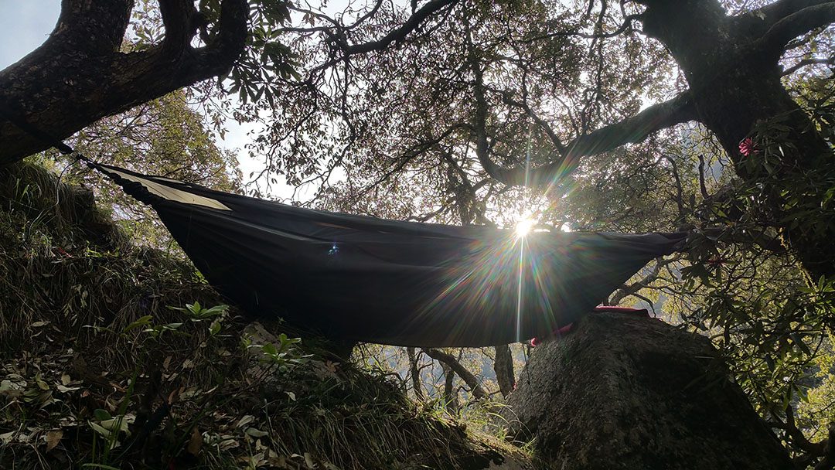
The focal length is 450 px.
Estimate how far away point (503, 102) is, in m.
4.046
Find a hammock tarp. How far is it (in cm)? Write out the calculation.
Pixel: (390, 268)
Edge pixels: (90, 164), (679, 247)
Size in pixels = √((679 - 90)² + (247 - 164)²) = 595 px
Actual size ≈ 253.5 cm
Distance from the camera = focal length · actual size / size in pixels = 450 · 253.5 / 595 = 191.7 cm
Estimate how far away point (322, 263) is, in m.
1.773
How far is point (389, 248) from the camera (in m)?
1.898
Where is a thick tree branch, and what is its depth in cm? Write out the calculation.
Pixel: (587, 142)
Edge pixels: (484, 168), (695, 112)
Size in pixels = √((695 - 484)² + (168 - 112)²) = 218 px
Actual size ≈ 147.5 cm
Distance from the camera = focal length · actual size / size in pixels = 450 · 147.5 / 218 = 304.5 cm
